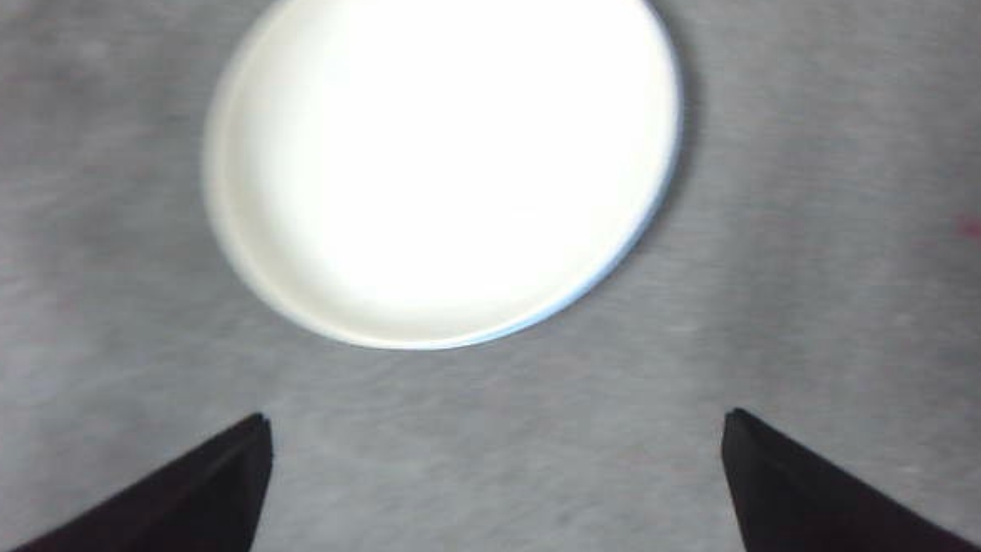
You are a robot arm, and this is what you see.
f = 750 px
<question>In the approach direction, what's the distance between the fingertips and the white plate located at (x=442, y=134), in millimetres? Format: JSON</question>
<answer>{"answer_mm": 251}</answer>
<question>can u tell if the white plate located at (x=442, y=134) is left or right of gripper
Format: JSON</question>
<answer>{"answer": "left"}</answer>
